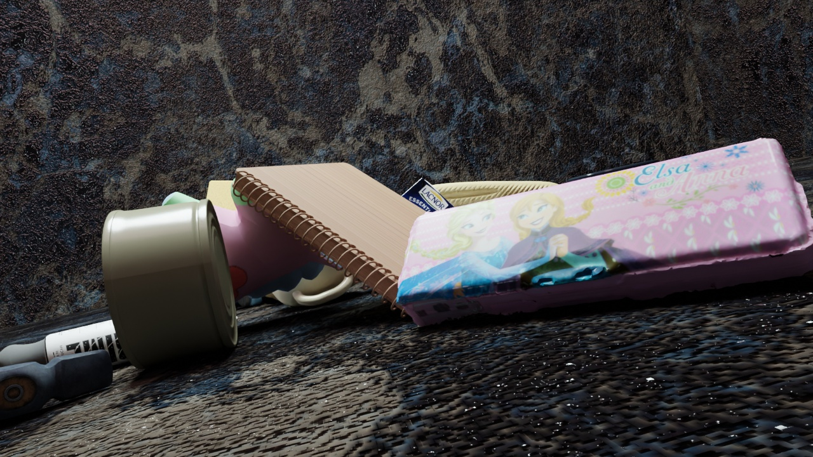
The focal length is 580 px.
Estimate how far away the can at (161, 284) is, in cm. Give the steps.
Edges: (152, 206), (182, 357)
True size ≈ 12.5 cm
Apparent size = √((182 − 152)² + (357 − 206)²) = 154 px
Depth = focal length × true size / apparent size = 580 × 12.5 / 154 = 47.1 cm
